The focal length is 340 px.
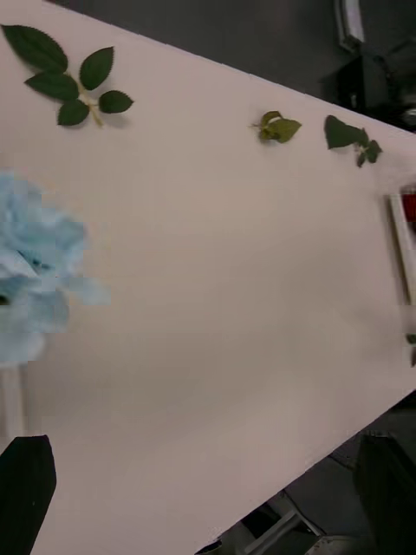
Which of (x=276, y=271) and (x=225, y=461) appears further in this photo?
(x=276, y=271)

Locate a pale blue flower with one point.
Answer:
(34, 268)

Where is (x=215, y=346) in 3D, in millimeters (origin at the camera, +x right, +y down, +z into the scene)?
(14, 102, 507)

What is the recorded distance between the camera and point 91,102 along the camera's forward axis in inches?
16.95

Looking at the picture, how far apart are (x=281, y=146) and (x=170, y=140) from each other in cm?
25.5

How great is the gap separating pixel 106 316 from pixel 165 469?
0.215m

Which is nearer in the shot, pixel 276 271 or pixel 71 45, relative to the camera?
pixel 71 45

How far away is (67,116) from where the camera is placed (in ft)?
1.351

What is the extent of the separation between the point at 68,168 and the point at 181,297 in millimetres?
219

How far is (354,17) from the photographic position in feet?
7.919

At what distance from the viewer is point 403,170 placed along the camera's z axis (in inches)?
38.90

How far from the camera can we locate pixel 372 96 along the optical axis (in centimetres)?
224.4

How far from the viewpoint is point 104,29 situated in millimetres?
457

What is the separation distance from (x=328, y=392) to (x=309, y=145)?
0.506 m

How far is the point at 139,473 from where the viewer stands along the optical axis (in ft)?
1.364

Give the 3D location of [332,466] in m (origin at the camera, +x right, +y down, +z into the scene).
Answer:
(0.726, 1.091, 1.939)

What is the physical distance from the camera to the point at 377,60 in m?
2.650
